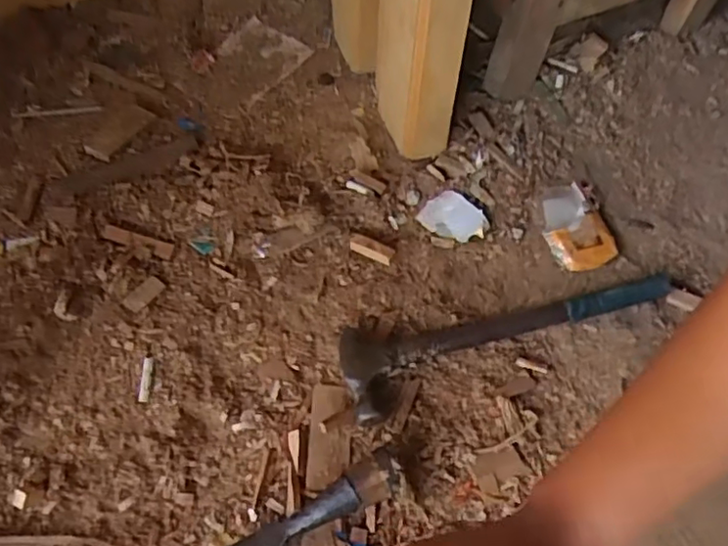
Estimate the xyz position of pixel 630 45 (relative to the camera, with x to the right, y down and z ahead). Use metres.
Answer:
(0.362, -0.309, 0.843)

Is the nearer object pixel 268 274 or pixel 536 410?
pixel 536 410

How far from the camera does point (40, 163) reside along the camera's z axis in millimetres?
761

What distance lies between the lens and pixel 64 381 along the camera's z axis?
610mm

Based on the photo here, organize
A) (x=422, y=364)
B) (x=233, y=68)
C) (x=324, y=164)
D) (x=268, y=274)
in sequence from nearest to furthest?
(x=422, y=364) → (x=268, y=274) → (x=324, y=164) → (x=233, y=68)

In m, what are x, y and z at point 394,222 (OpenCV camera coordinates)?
(0.035, -0.057, 0.699)

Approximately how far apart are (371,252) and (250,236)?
5.51 inches

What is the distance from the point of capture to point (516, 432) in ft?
1.820

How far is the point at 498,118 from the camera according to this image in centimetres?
76.8

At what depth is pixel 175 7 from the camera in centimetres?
98.1

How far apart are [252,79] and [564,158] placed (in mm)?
433

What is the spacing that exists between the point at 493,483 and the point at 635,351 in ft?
0.665

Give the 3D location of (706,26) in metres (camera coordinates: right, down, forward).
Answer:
(0.487, -0.350, 0.881)

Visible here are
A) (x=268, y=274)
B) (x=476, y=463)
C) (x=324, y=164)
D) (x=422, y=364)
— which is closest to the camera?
(x=476, y=463)

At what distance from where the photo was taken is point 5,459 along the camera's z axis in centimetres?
56.8

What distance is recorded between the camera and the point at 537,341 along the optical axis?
0.618 metres

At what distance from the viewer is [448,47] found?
629mm

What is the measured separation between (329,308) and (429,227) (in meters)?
0.146

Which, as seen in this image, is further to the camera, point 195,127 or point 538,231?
point 195,127

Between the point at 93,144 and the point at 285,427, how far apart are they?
45.5 centimetres

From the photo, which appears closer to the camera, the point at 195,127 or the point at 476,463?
the point at 476,463

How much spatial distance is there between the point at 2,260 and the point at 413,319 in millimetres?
456

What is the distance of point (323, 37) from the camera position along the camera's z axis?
0.906 meters
